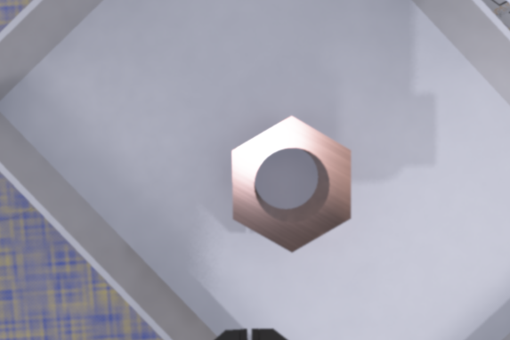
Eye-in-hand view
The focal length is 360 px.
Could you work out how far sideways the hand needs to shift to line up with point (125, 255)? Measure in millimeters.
Something like 45 mm left.
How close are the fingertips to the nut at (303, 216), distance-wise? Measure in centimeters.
roughly 4.0 cm
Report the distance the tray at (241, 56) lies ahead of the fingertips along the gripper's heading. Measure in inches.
Approx. 1.5 in.
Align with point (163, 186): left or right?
Pretty sure it's left.
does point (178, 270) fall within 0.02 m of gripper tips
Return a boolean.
False
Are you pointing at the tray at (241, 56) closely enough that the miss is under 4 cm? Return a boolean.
False
